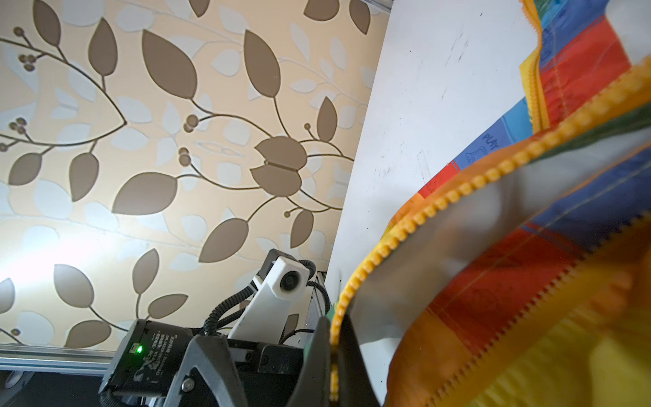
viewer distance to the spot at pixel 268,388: 0.21 m
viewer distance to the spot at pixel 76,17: 0.48 m
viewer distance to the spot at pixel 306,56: 0.60 m
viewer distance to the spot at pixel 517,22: 0.21 m
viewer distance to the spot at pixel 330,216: 0.67 m
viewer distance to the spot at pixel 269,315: 0.24 m
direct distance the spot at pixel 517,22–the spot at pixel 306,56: 0.50 m
